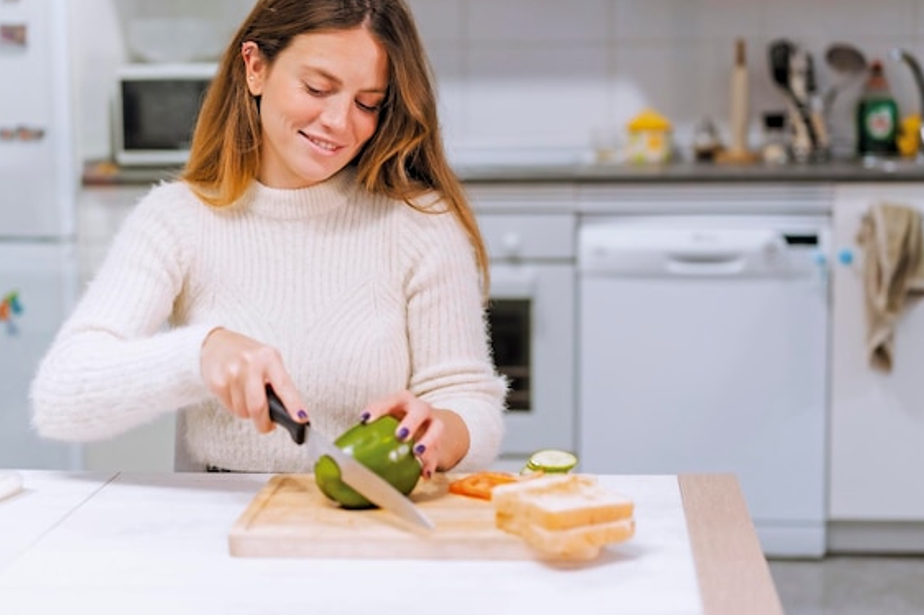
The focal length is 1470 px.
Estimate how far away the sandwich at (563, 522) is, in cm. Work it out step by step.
Edge pixels: (495, 519), (634, 519)
Physical size ≈ 11.4 cm
Apparent size = 634 - 495 = 139 px
Distance = focal length * physical size / apparent size = 1470 * 11.4 / 139 = 120.6 cm
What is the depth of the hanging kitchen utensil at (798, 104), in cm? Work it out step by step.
Edge pixels: (786, 39), (807, 160)
Physical size ≈ 31.2 cm
Apparent size = sqrt((807 - 786)^2 + (160 - 39)^2) = 123 px
Distance = focal length * physical size / apparent size = 1470 * 31.2 / 123 = 372.9 cm
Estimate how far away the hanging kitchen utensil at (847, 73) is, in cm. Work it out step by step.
Edge pixels: (830, 45), (829, 115)
Physical size ≈ 17.9 cm
Apparent size = sqrt((830 - 829)^2 + (115 - 45)^2) = 70 px
Distance = focal length * physical size / apparent size = 1470 * 17.9 / 70 = 375.9 cm
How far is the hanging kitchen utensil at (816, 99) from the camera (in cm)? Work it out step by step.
Edge pixels: (812, 56), (817, 159)
Physical size ≈ 26.1 cm
Apparent size = sqrt((817 - 812)^2 + (159 - 56)^2) = 103 px
Distance = focal length * physical size / apparent size = 1470 * 26.1 / 103 = 372.5 cm
